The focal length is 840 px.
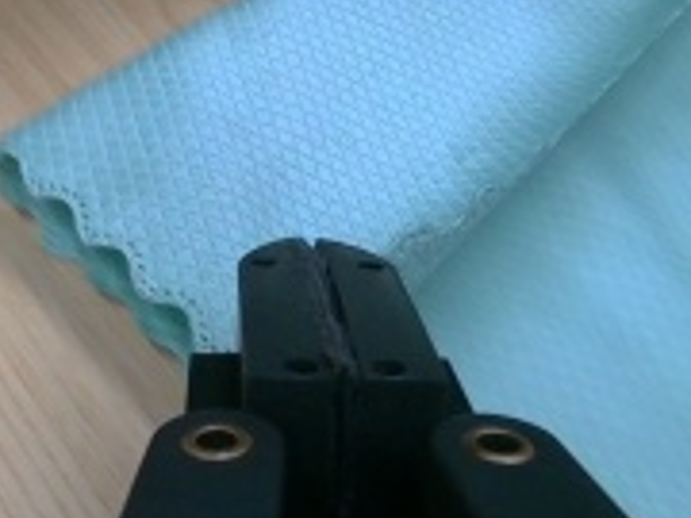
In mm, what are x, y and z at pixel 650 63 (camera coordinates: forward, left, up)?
(192, -65, 42)

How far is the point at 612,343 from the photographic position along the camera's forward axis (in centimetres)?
14.2

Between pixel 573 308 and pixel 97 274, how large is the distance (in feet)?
0.26

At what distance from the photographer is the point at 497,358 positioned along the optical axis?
0.14m

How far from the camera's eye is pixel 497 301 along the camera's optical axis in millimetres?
144

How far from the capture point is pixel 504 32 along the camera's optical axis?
0.18 metres

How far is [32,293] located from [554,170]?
10.3 centimetres

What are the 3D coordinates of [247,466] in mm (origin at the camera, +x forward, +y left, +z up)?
(67, 8, -17)

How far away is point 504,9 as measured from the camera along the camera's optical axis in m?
0.18

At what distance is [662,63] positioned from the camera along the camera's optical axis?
0.19m

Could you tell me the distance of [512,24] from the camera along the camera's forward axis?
7.07 inches

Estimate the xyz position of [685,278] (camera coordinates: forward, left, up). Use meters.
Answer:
(0.159, -0.060, -0.004)

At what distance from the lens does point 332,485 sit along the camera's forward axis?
0.256ft

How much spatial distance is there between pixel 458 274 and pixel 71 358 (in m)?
0.07

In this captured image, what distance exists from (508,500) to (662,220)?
11.4cm

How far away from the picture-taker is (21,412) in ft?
0.41
